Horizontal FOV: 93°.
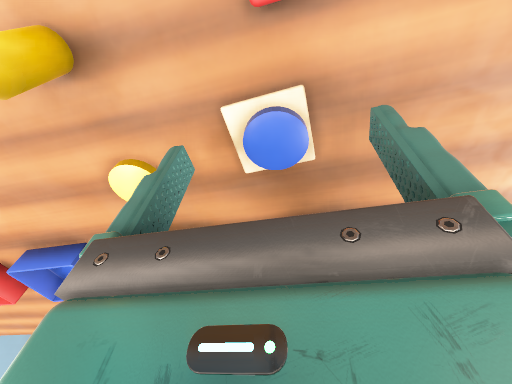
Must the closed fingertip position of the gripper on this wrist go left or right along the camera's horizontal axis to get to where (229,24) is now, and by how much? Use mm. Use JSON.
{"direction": "left", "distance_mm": 24}

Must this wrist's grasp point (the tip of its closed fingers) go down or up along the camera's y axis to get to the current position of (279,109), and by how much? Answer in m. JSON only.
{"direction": "up", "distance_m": 0.020}

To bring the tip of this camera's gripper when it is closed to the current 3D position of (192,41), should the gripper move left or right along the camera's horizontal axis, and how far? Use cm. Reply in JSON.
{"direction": "left", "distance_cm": 4.6}

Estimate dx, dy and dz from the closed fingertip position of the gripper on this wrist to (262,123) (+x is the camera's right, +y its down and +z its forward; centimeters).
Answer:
(-0.6, -1.2, 0.3)

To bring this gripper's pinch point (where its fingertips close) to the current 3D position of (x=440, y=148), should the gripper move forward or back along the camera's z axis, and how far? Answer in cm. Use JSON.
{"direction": "back", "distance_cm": 5.7}

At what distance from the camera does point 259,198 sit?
212 mm

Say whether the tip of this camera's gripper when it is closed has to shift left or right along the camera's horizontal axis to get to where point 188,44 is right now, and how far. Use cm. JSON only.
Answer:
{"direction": "left", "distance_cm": 4.9}

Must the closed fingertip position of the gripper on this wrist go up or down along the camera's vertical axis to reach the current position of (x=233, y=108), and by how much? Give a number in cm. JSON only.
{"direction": "up", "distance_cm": 2.3}

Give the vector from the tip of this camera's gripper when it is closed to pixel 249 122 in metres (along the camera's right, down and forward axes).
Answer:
(-0.014, -0.014, 0.008)

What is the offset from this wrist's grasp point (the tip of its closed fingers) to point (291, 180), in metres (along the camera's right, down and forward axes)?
(0.019, 0.021, 0.048)

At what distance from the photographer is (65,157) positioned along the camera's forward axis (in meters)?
0.196

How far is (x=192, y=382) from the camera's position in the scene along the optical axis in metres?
0.042

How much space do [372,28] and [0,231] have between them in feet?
1.281

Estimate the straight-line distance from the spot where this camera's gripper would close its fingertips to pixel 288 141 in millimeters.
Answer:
15

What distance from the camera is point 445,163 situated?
0.280 ft

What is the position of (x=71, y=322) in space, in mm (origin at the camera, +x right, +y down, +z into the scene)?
(-44, 31, 58)

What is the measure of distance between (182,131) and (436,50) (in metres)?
0.161

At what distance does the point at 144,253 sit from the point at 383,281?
6.2cm

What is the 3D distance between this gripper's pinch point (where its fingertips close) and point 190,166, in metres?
0.056

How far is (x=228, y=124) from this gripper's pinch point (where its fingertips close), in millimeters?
36
